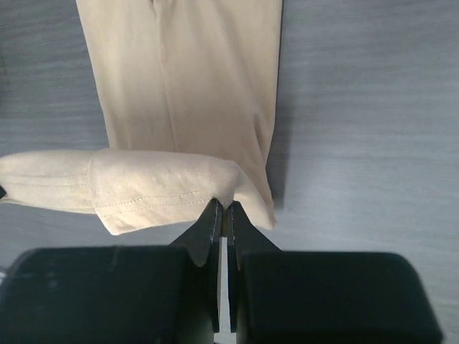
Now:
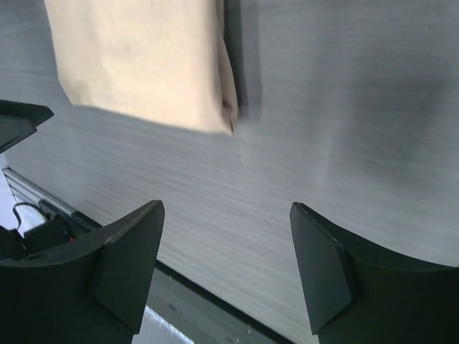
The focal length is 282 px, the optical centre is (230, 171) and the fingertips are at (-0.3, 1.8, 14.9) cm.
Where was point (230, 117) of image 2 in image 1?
[270, 211]
